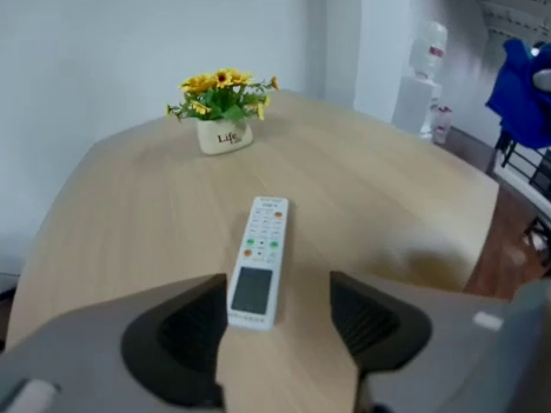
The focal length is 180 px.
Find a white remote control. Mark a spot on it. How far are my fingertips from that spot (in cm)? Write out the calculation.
Where the fingertips would meet: at (278, 268), depth ≈ 11.0 cm
White remote control: at (260, 260), depth ≈ 17.5 cm
Ahead = object depth - fingertip depth = 17.5 - 11.0 = 6.5 cm
Right of the fingertips ≈ -1.4 cm
Down from the fingertips ≈ 2.3 cm
Straight-line distance = √(ahead² + right² + down²) = √(6.5² + (-1.4)² + 2.3²) = 7.0 cm
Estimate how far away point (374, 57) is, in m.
0.732
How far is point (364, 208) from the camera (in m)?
0.234
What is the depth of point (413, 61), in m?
0.931
